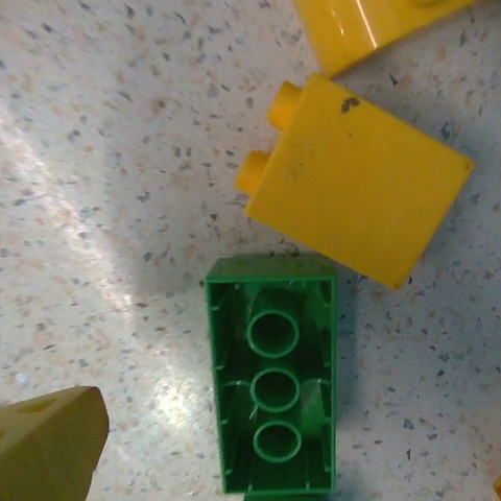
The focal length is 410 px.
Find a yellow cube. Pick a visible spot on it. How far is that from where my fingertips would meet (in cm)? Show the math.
Where the fingertips would meet: at (307, 406), depth ≈ 9.3 cm
Yellow cube: at (354, 183), depth ≈ 8.4 cm
Forward = object depth − fingertip depth = 8.4 − 9.3 = -0.9 cm
Right of the fingertips ≈ 1.0 cm
Down from the fingertips ≈ -4.9 cm
Distance = √(forward² + right² + down²) = √((-0.9)² + 1.0² + (-4.9)²) = 5.1 cm
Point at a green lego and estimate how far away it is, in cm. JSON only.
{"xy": [272, 305], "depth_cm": 10.4}
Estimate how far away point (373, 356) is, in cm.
12.9
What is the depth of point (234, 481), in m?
0.113
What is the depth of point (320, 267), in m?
0.105
